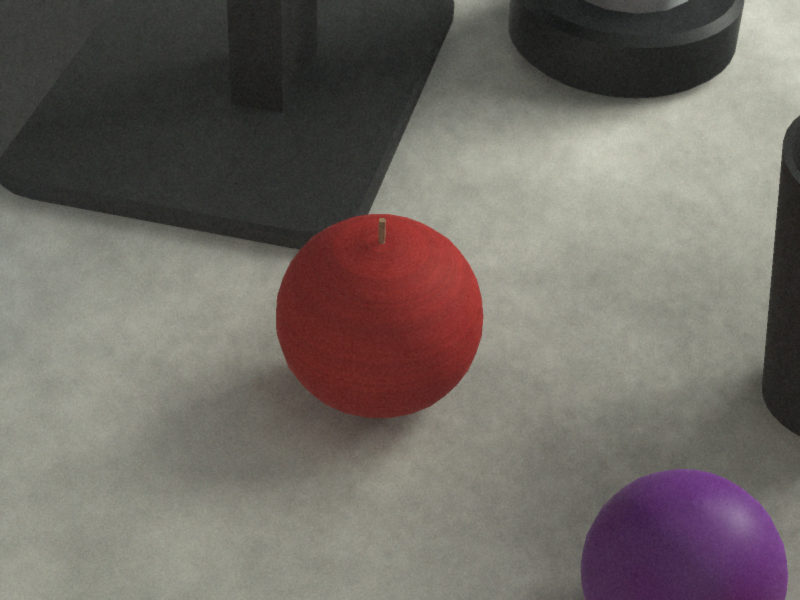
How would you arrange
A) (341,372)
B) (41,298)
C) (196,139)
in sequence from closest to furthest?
(341,372)
(41,298)
(196,139)

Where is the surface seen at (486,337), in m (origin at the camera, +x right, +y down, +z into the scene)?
(0.035, 0.015, 0.695)

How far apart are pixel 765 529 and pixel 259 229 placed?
0.899 ft

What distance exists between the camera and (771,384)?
0.659 meters

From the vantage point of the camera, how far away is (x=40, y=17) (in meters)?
0.567

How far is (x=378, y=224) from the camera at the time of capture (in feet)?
2.083

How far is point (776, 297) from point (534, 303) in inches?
4.49

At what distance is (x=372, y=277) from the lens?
2.015 feet

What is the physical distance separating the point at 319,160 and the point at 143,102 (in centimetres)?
9.2

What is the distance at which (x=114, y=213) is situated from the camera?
2.441ft

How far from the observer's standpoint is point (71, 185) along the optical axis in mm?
746

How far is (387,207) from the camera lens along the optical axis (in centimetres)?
75.7

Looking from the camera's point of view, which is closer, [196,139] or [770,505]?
[770,505]

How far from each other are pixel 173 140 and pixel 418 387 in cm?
21.1

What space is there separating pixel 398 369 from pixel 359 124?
7.91 inches

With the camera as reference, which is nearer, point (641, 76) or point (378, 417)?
point (378, 417)

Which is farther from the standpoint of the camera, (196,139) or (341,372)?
(196,139)

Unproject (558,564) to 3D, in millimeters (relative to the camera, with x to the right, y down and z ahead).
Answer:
(56, 93, 607)

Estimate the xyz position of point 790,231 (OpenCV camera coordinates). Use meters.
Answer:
(0.137, -0.024, 0.605)

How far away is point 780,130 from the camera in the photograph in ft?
2.656

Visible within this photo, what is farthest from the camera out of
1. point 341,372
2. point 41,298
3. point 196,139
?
point 196,139

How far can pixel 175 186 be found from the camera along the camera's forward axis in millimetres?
747

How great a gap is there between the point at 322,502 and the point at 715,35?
0.326 m
